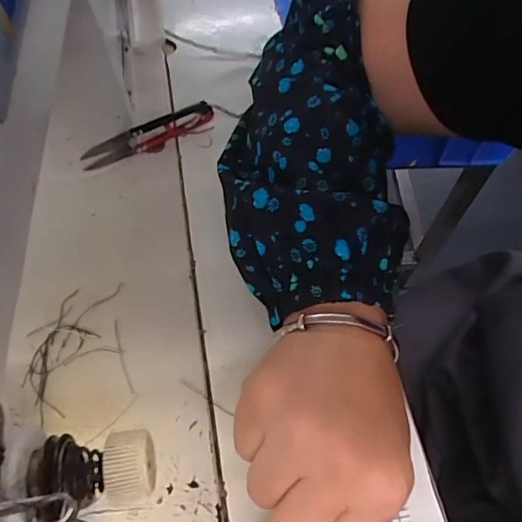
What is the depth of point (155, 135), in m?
0.346
